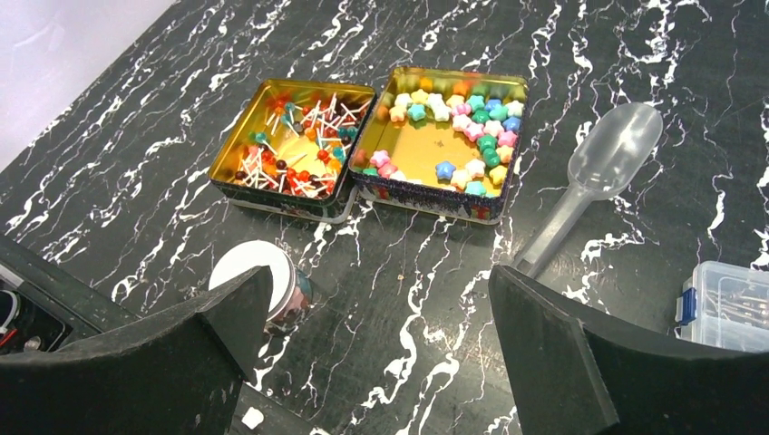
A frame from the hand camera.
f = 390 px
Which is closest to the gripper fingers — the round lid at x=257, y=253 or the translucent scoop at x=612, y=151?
The round lid.

